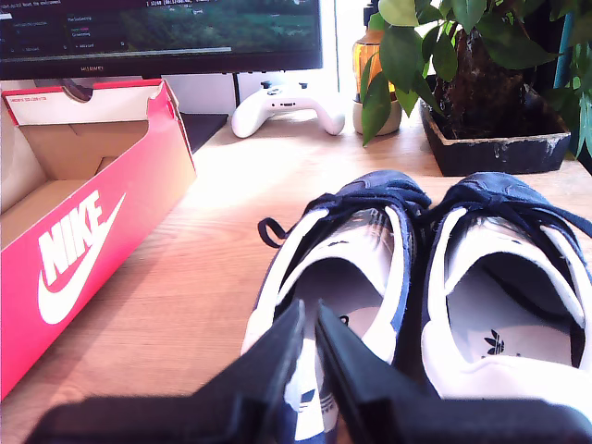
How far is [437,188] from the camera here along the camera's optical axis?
1.372 ft

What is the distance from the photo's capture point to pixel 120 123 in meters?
0.448

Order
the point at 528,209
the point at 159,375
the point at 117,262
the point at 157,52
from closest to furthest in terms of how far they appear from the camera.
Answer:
1. the point at 528,209
2. the point at 159,375
3. the point at 117,262
4. the point at 157,52

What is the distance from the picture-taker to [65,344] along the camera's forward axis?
0.990ft

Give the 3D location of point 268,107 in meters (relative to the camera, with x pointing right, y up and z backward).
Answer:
(-0.045, 0.158, -0.580)

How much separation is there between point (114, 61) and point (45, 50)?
0.094m

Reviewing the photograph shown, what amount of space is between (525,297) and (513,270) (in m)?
0.017

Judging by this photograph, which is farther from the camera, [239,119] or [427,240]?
[239,119]

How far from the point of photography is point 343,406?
0.084 m

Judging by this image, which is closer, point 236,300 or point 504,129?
point 236,300

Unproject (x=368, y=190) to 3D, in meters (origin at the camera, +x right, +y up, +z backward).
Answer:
(0.044, 0.021, -0.274)

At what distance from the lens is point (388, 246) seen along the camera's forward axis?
24.3 cm

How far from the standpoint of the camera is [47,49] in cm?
49.7

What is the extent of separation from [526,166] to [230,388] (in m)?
0.418

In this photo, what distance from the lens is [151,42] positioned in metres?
0.456

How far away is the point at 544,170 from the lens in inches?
16.48

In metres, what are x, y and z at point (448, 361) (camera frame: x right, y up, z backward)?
(0.061, -0.058, -0.175)

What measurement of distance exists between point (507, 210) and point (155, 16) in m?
0.398

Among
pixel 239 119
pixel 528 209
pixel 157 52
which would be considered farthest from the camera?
pixel 239 119

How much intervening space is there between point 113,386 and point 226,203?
21.4 cm

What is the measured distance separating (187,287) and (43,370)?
0.357 ft

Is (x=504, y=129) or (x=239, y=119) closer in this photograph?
(x=504, y=129)

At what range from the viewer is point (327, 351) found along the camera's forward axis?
0.098 meters
